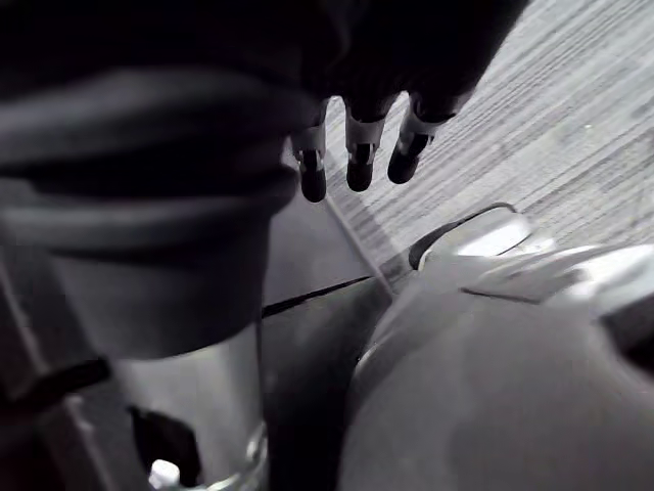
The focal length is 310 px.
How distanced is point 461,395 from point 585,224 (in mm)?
538

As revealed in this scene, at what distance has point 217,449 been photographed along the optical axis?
7.4 centimetres

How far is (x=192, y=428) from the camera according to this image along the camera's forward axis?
0.068 meters

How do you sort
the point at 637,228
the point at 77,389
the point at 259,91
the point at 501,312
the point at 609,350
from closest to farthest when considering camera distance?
the point at 259,91 → the point at 77,389 → the point at 609,350 → the point at 501,312 → the point at 637,228

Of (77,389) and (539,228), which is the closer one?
(77,389)

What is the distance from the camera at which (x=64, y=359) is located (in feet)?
0.218

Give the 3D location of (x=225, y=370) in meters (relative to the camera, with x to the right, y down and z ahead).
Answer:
(-0.021, 0.025, 0.068)

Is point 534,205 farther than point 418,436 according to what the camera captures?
Yes

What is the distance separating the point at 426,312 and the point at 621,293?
2.91 inches

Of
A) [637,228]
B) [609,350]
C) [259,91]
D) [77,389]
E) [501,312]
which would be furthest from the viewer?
[637,228]

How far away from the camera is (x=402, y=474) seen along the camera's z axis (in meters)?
0.094

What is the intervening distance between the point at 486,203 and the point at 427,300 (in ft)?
1.451

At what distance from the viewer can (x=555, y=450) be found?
8.0 centimetres

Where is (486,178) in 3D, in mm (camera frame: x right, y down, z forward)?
(288, -132, 533)

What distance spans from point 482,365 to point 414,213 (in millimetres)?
507

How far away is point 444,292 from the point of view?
0.173 metres

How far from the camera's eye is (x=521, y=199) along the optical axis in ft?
1.688

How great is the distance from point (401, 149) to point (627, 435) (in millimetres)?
140

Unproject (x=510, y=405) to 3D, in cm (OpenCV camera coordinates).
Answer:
(5.7, 4.5, 9.2)

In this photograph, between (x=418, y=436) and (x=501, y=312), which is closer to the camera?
(x=418, y=436)

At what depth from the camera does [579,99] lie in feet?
1.573

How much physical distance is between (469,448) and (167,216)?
3.90 inches

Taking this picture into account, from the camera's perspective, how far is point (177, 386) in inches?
2.51
